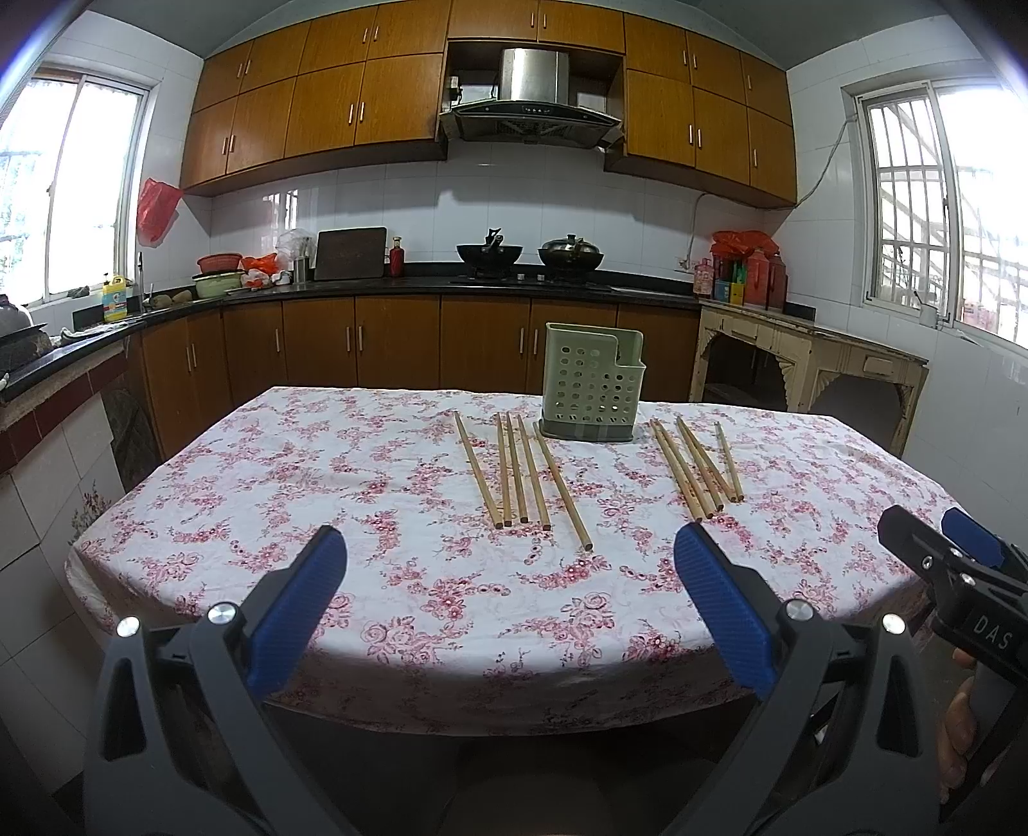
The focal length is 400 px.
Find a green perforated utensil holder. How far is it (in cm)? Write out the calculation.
Pixel: (594, 370)
Opposite edges: (544, 380), (640, 386)
Apparent size = √((640 − 544)² + (386 − 380)²) = 96 px
Physical size ≈ 12.8 cm
Depth = focal length × physical size / apparent size = 400 × 12.8 / 96 = 53.3 cm
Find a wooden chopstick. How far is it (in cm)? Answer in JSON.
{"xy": [490, 506], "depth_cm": 36.4}
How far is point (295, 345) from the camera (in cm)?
161.3
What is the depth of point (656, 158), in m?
1.546
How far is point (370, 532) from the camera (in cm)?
31.6
